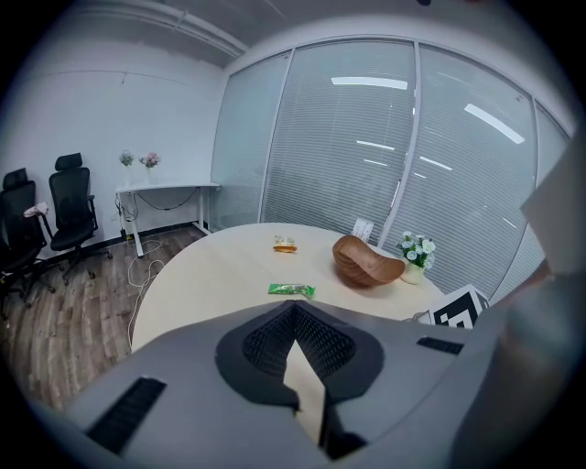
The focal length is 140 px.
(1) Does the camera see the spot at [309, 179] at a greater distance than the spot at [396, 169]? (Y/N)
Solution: Y
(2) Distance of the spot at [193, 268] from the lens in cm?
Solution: Approximately 30.7 centimetres
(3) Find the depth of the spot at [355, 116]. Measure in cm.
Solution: Approximately 72.9 centimetres
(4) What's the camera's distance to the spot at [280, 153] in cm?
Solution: Approximately 110.2 centimetres
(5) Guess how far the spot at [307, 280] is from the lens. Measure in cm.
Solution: Approximately 36.6 centimetres
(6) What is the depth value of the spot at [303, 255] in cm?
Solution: Approximately 49.5 centimetres
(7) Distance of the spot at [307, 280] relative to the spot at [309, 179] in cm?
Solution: Approximately 86.4 centimetres
